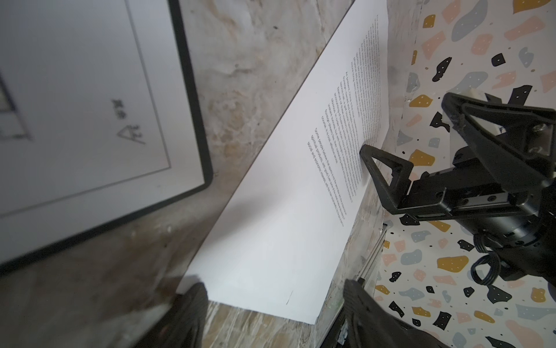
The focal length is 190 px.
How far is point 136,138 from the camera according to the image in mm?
61

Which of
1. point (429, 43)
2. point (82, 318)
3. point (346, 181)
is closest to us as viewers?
point (82, 318)

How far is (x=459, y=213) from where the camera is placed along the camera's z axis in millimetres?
189

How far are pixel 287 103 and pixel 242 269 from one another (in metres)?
0.096

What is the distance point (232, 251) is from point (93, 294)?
0.185 feet

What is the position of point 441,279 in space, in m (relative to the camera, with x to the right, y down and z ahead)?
(0.431, 0.231, 0.499)

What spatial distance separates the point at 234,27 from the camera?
0.083m

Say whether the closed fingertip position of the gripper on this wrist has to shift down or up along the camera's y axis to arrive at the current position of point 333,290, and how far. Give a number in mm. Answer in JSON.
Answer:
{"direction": "down", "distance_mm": 88}

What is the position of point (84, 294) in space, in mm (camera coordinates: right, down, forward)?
(-59, 33, 61)

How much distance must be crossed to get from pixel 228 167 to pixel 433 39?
543mm

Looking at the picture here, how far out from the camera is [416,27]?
0.352m

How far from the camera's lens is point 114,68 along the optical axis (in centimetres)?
5.4

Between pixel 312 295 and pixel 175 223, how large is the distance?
7.27 inches

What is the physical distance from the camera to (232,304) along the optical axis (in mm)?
114

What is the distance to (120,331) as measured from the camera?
0.071 m

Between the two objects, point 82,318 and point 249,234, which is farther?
point 249,234

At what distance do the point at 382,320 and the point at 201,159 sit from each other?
3.39 inches

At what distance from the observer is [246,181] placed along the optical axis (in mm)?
104

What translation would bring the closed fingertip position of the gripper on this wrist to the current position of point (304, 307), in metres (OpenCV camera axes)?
(0.033, 0.069, 0.106)

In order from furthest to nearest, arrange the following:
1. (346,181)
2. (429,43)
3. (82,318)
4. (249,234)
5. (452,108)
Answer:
(429,43) > (346,181) > (452,108) > (249,234) > (82,318)

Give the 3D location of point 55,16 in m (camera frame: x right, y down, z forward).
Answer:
(-0.050, -0.036, 0.045)

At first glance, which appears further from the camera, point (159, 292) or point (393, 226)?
point (393, 226)

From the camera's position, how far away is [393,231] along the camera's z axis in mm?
542

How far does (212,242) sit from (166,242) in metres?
0.022

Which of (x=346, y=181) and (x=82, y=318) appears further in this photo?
(x=346, y=181)

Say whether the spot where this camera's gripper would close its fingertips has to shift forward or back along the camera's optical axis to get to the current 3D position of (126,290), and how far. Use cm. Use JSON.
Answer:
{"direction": "back", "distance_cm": 2.4}

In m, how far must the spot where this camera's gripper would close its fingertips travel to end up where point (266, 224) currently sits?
0.040
